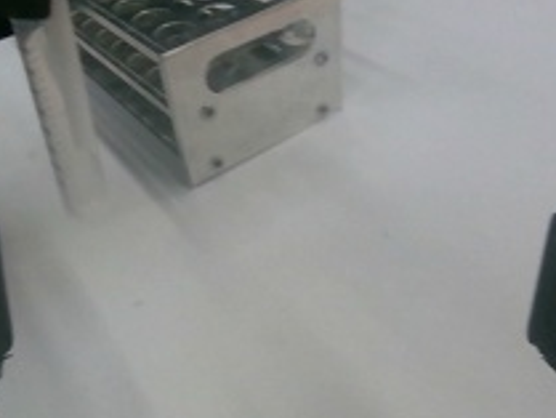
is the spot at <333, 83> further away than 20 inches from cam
no
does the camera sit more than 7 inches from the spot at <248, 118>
yes
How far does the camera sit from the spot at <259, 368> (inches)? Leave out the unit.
8.5
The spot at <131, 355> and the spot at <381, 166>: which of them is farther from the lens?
spot at <381, 166>
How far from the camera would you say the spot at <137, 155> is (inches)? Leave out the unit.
12.9
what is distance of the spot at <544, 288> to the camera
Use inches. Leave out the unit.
3.5
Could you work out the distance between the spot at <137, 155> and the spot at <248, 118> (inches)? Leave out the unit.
2.9
